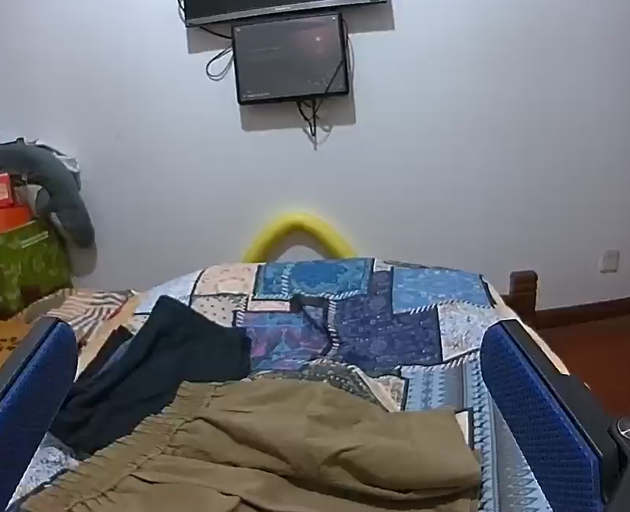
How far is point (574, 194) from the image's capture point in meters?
1.623

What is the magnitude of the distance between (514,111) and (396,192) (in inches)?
20.55

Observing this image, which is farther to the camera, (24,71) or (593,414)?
(24,71)

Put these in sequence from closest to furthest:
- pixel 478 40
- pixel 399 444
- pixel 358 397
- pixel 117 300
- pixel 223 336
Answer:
pixel 399 444
pixel 358 397
pixel 223 336
pixel 117 300
pixel 478 40

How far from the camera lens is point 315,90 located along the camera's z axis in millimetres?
1537

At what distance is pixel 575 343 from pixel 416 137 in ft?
3.267

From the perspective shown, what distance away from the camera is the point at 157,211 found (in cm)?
180.4

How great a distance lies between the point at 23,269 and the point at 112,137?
621 mm

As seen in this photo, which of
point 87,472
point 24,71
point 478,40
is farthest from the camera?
point 24,71

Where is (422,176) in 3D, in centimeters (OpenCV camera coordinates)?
(38.1, -27.4, 166.0)

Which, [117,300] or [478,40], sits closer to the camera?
[117,300]

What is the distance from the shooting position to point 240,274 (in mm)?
1053

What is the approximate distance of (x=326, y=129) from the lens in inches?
64.78

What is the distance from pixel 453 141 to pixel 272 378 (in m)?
1.226

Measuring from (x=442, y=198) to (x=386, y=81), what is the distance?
1.492 feet

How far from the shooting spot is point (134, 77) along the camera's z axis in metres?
1.651

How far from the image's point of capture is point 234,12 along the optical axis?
57.95 inches

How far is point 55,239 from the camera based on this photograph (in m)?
1.778

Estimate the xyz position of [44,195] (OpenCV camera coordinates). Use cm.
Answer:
(-103.8, -20.9, 164.5)

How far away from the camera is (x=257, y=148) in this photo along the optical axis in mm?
1690

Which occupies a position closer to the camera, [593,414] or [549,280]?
[593,414]

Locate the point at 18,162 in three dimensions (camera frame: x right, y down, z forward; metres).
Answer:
(-1.134, -0.330, 1.581)

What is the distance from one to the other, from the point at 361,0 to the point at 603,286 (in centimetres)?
144.3
